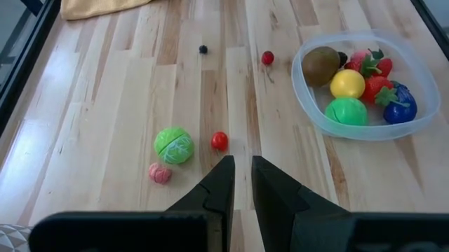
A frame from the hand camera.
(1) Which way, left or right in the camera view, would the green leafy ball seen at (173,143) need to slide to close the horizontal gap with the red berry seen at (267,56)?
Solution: Right
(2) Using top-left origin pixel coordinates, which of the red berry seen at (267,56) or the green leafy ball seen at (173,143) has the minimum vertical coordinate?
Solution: The red berry
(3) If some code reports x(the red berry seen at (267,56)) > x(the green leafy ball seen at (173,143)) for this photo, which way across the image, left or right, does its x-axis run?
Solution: Right
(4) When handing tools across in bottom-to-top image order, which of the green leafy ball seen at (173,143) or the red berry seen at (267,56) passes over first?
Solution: The green leafy ball
